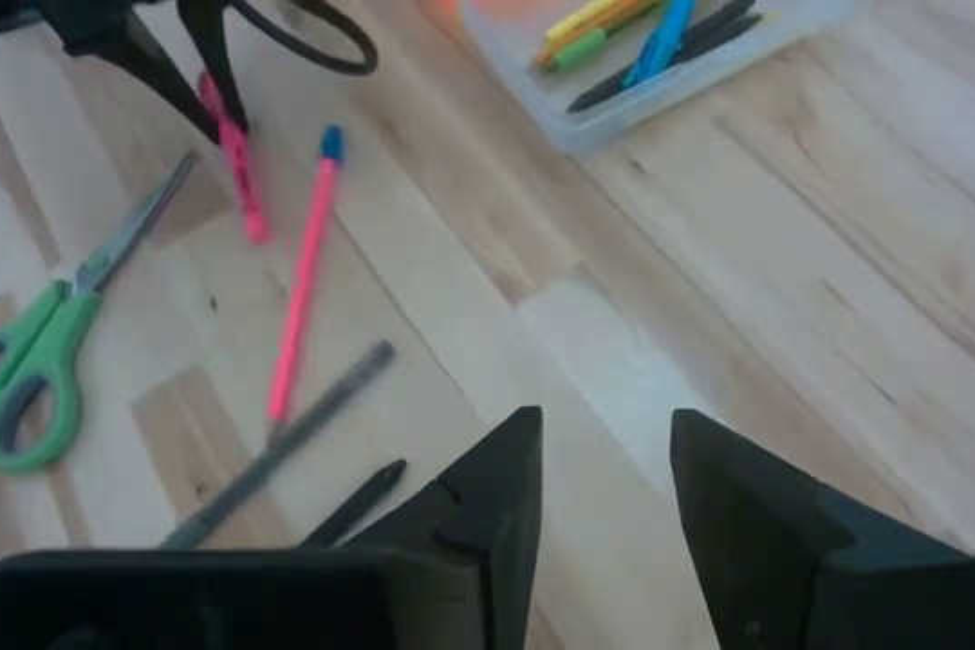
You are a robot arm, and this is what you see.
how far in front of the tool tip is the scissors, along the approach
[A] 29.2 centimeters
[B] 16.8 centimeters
B
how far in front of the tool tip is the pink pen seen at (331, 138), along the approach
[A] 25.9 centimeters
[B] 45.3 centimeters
A
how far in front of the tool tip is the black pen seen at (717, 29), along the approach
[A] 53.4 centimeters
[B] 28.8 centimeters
B
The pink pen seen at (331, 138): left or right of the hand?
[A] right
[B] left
B
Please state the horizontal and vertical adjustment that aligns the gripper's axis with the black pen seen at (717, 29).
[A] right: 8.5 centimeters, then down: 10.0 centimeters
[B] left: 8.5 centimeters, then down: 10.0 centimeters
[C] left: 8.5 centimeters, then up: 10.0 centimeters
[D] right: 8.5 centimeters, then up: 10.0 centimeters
D
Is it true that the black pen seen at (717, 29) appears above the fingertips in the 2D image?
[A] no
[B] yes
B
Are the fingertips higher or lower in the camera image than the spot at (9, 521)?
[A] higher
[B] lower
A
